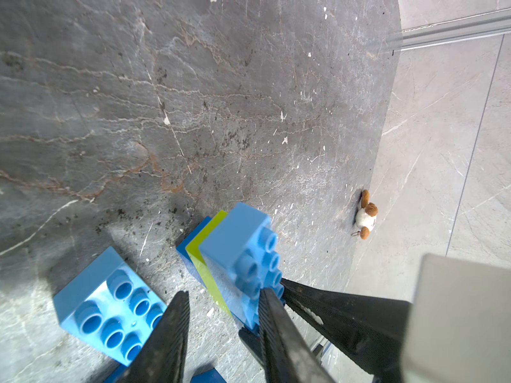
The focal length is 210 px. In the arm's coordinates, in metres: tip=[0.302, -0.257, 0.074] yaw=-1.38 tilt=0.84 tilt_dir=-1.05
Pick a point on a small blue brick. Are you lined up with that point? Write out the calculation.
Small blue brick: pixel (181, 249)
Spot straight below the gripper: (155, 254)
Error right in the image ≈ 0.017 m
Error up in the image ≈ -0.003 m
Image right, in the arm's axes = (cos(yaw), sin(yaw)) = (cos(-1.38), sin(-1.38)) = (0.190, -0.982)
Image up, in the arm's axes = (-sin(yaw), cos(yaw)) = (0.982, 0.190)
Move = error right × image right + error up × image up = 0.017 × (0.190, -0.982) + (-0.003) × (0.982, 0.190) = (0.000, -0.017) m
New position = tip + move = (0.302, -0.257) + (0.000, -0.017) = (0.302, -0.274) m
Distance to move = √(0.000² + (-0.017)²) = 0.017 m
Lined up (within 0.02 m)? 0.017 < 0.02, so yes
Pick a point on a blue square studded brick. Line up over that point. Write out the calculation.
Blue square studded brick: pixel (108, 309)
Spot straight below the gripper: (155, 254)
Error right in the image ≈ -0.035 m
Error up in the image ≈ -0.007 m
Image right, in the arm's axes = (cos(yaw), sin(yaw)) = (cos(-1.38), sin(-1.38)) = (0.190, -0.982)
Image up, in the arm's axes = (-sin(yaw), cos(yaw)) = (0.982, 0.190)
Move = error right × image right + error up × image up = -0.035 × (0.190, -0.982) + (-0.007) × (0.982, 0.190) = (-0.014, 0.033) m
New position = tip + move = (0.302, -0.257) + (-0.014, 0.033) = (0.288, -0.224) m
Distance to move = √((-0.014)² + 0.033²) = 0.036 m
Lined up to begin with (within 0.02 m)? 0.036 ≥ 0.02, so no
